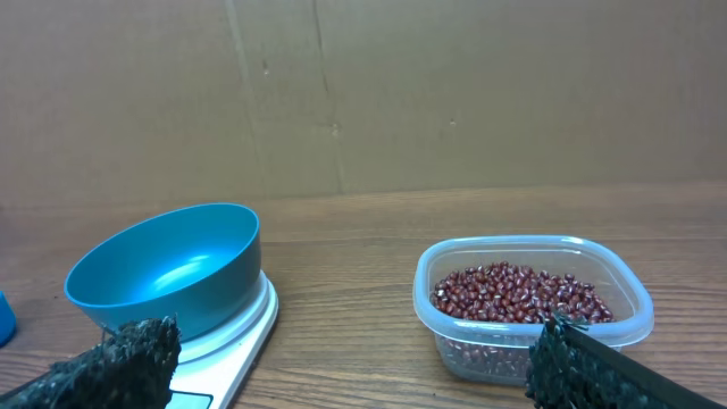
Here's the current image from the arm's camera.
1. If someone looks at a mirrored copy of this photo, which side, left or right, should they search for the blue bowl at pixel (x=177, y=266)? Format: JSON
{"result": "right"}
2. Which side of the photo is the white scale at pixel (x=218, y=356) on, right or left? Format: JSON
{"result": "left"}
